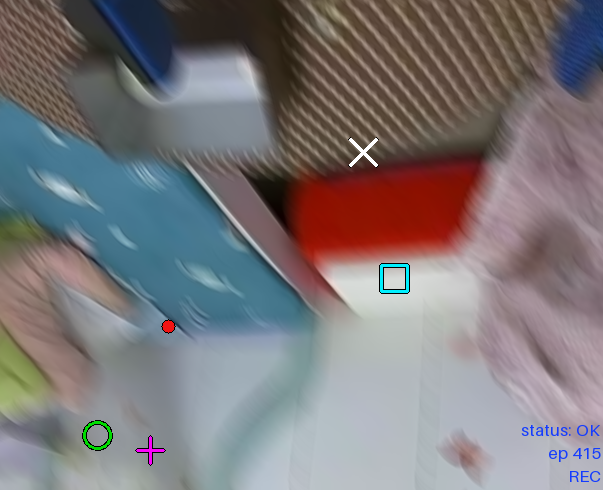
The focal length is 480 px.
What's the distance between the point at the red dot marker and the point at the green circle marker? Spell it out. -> two feet
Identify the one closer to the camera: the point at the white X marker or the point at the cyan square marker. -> the point at the white X marker
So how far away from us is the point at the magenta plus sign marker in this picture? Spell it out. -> five feet
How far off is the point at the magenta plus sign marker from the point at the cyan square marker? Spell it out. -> four feet
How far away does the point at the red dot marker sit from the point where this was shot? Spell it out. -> six feet
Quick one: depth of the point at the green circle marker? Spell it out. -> six feet
